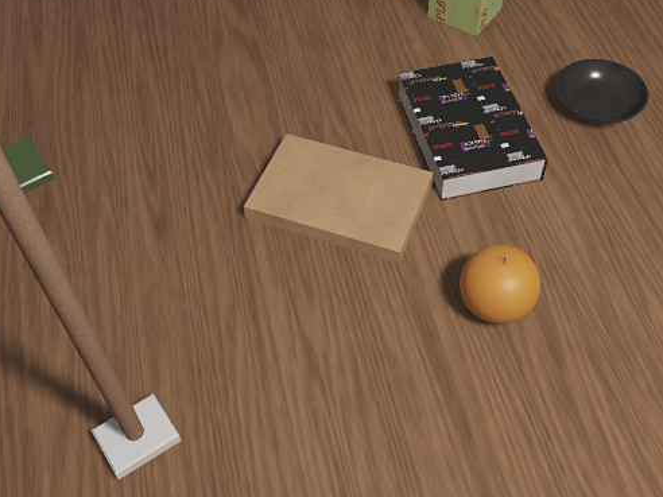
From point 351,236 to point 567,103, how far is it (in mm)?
334

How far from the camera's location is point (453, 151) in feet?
2.958

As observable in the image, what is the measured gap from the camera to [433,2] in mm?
1073

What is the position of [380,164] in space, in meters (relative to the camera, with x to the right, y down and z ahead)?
(0.055, -0.093, 0.911)

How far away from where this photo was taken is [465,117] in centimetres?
93.2

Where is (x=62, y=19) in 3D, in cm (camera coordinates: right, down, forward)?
(-36.5, -31.1, 111.7)

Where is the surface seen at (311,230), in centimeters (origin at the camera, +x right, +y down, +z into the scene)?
(-2.0, -1.9, 87.0)

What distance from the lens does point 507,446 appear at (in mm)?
735

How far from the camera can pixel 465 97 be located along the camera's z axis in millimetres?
952

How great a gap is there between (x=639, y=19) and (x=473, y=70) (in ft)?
0.899

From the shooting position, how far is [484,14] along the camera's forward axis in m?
1.056

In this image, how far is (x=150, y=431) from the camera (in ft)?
2.423

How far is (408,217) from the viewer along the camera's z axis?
86.6 centimetres

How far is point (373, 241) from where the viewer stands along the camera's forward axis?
2.783ft
